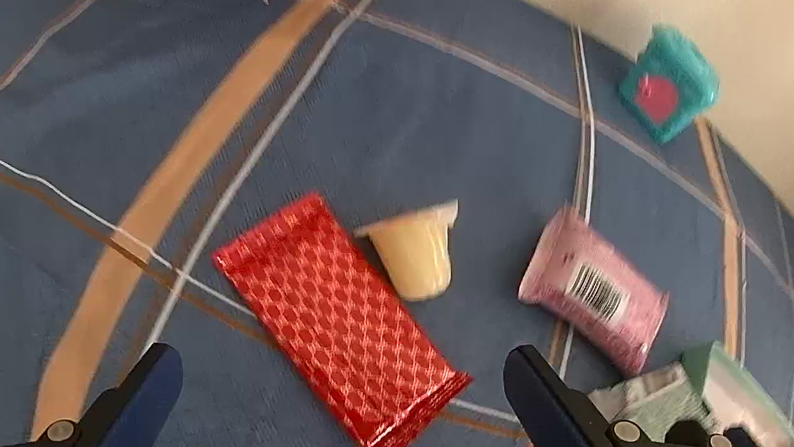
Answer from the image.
[request] Which way could the pink packet located at (x=595, y=294) slide in the image and risk hitting the yellow jelly cup, left or right?
[reply] Left.
[request] Sweeping your eyes across this photo in one direction, from which side, left or right, should you start so that the yellow jelly cup is seen before the pink packet located at (x=595, y=294)?
[reply] Left.
